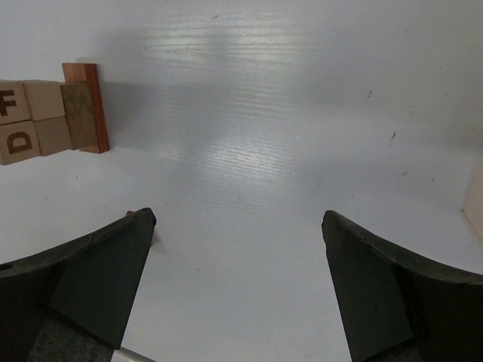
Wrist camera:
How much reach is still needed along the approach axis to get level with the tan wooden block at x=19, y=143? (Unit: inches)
Moving straight along its axis, the tool tip reaches the level of the tan wooden block at x=19, y=143 after 3.4 inches.

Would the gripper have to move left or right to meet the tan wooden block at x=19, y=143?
To center on the tan wooden block at x=19, y=143, the arm must translate left.

